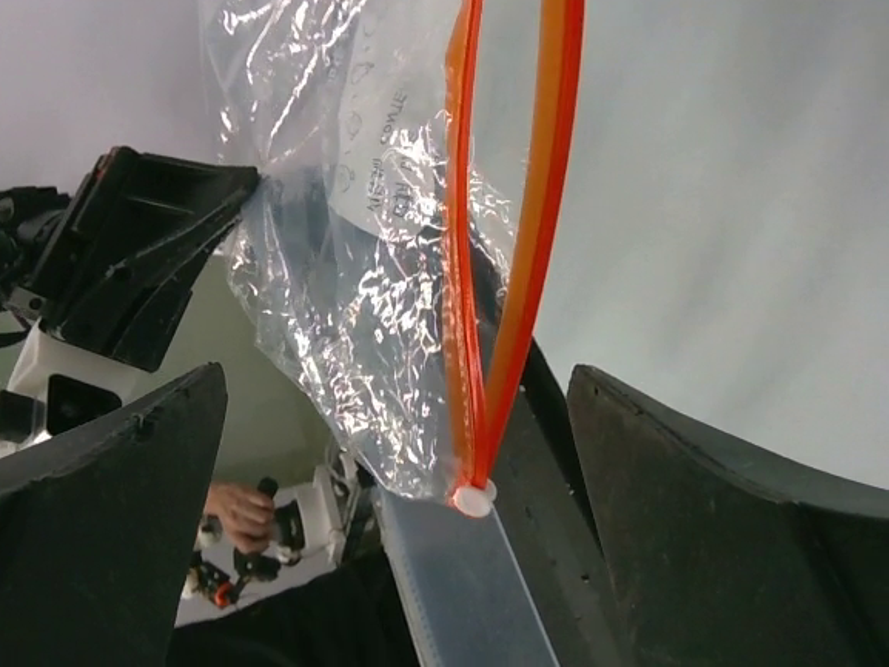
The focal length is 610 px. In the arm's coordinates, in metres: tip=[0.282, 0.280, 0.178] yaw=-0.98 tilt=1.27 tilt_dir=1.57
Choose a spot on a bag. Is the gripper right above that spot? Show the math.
Bag: at (352, 190)
Where the gripper would land: (856, 293)
Error right in the image: about -0.091 m
Error up in the image: about 0.031 m
Image right, in the arm's axes = (cos(yaw), sin(yaw)) = (cos(-0.98), sin(-0.98)) = (0.557, -0.830)
Image up, in the arm's axes = (-sin(yaw), cos(yaw)) = (0.830, 0.557)
Move = error right * image right + error up * image up = -0.091 * (0.557, -0.830) + 0.031 * (0.830, 0.557) = (-0.025, 0.093) m
Target = tip + move = (0.282, 0.280) + (-0.025, 0.093) = (0.257, 0.373) m
Length of the move = sqrt((-0.025)^2 + 0.093^2) = 0.096 m
Lined up (within 0.02 m)? 0.096 >= 0.02, so no
